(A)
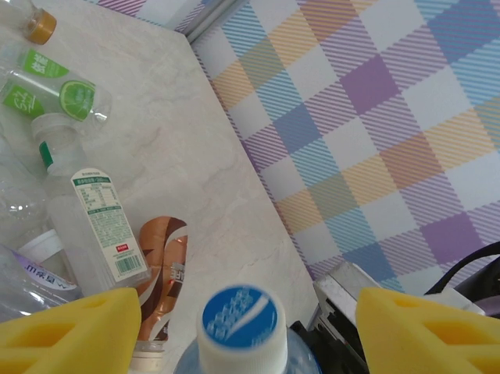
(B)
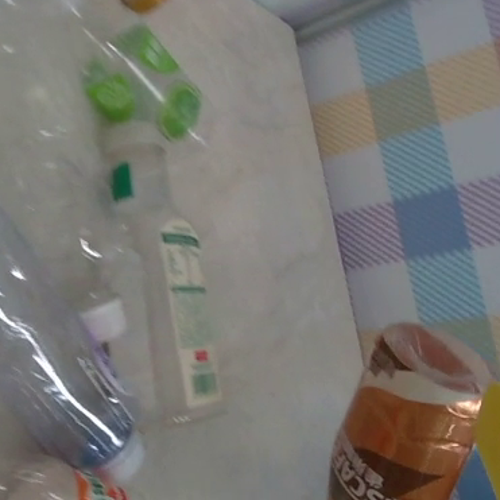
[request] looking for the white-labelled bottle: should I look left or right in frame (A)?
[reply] Left.
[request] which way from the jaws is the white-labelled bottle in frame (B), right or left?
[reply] Left.
